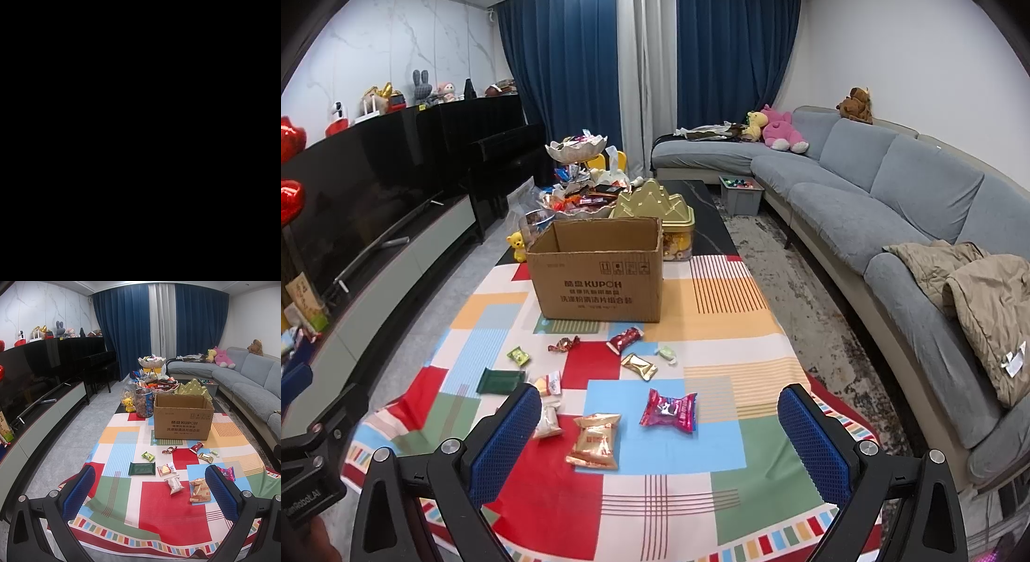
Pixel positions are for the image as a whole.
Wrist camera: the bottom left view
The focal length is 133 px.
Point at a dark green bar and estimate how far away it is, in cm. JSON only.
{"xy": [142, 468], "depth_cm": 43.9}
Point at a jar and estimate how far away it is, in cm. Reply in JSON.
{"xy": [143, 402], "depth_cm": 66.4}
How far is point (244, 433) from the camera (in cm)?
114.7
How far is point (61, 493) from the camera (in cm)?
6.5
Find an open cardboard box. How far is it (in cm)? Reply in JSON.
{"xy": [183, 419], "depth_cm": 49.6}
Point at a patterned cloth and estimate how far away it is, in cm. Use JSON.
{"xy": [162, 508], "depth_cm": 32.7}
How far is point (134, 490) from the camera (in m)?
0.381
